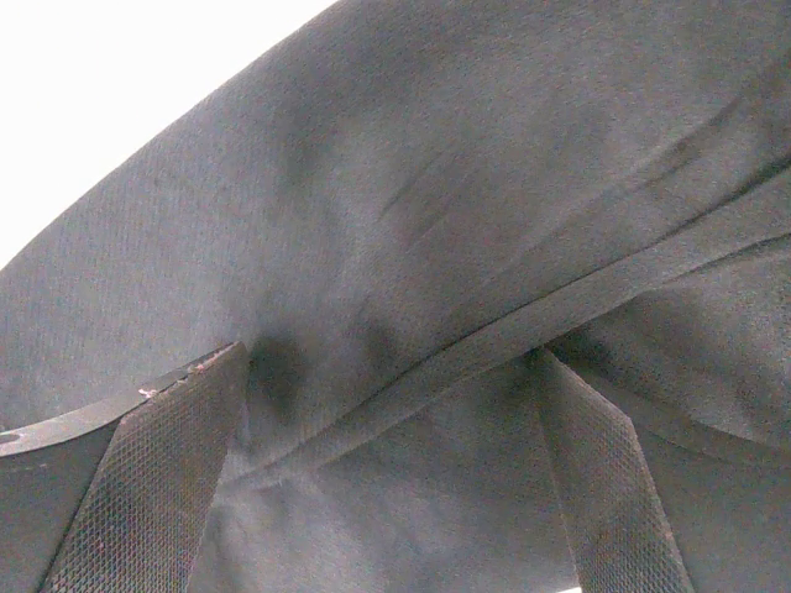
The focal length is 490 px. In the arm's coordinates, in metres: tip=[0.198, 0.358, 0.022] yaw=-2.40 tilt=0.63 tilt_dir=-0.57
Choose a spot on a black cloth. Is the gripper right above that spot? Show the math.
Black cloth: pixel (424, 173)
Going straight down, the gripper lands at: (387, 355)
Gap right in the picture ≈ 0.012 m
Gap up in the picture ≈ 0.054 m
Picture right, in the arm's axes = (cos(yaw), sin(yaw)) = (cos(-2.40), sin(-2.40)) = (-0.737, -0.675)
Picture up, in the arm's axes = (-sin(yaw), cos(yaw)) = (0.675, -0.737)
Move = gap right × picture right + gap up × picture up = 0.012 × (-0.737, -0.675) + 0.054 × (0.675, -0.737) = (0.028, -0.048) m
Goal = tip + move = (0.198, 0.358) + (0.028, -0.048) = (0.226, 0.310) m
Length of the move = √(0.028² + (-0.048)²) = 0.056 m
Lined up (within 0.02 m)? 0.056 ≥ 0.02, so no
